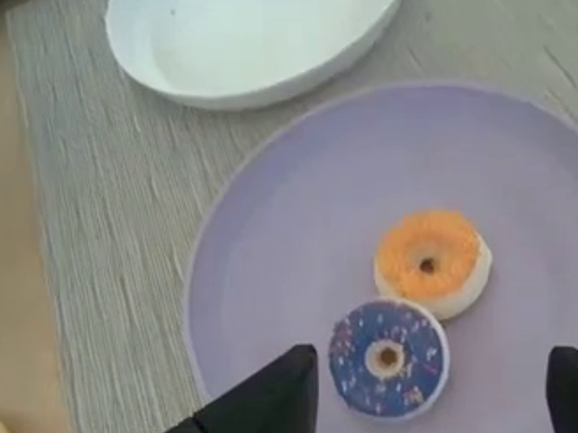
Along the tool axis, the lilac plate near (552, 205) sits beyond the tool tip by 16.1 centimetres.
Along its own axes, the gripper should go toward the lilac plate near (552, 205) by 7.0 centimetres to the right and 0.2 centimetres up.
